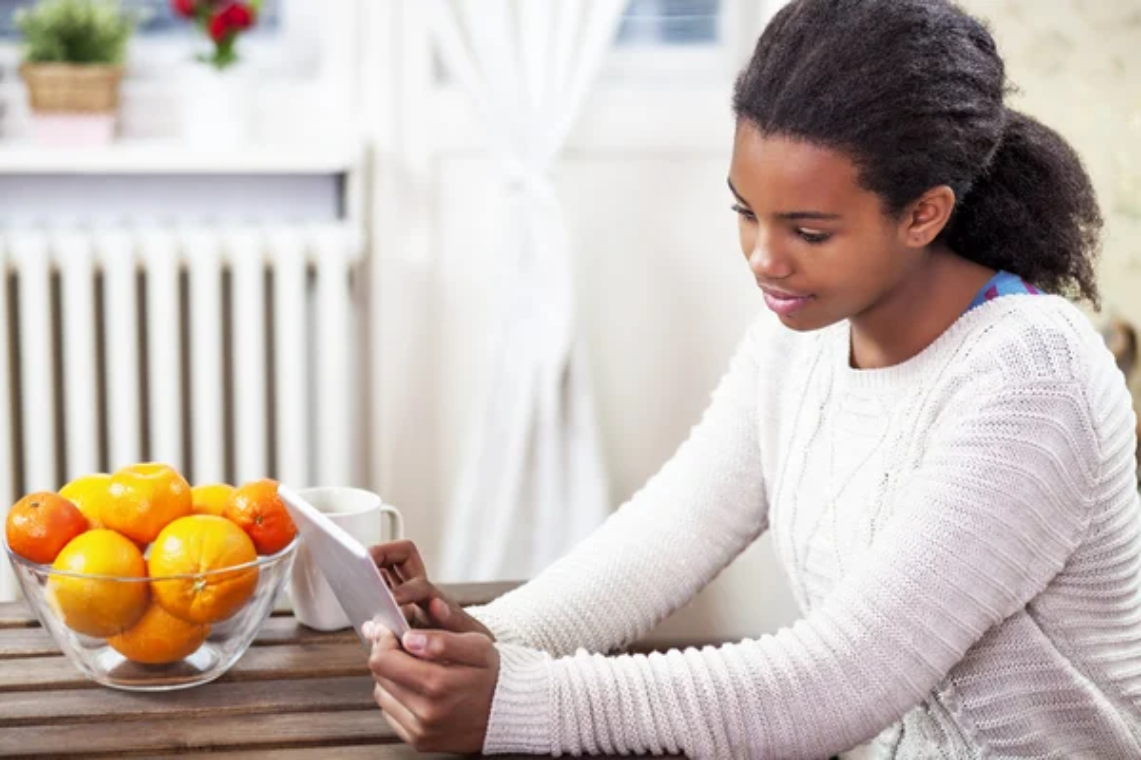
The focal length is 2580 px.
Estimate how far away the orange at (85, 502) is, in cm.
209.3
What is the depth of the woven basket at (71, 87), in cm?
375.2
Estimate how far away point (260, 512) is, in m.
2.12
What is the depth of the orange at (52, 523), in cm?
204.5
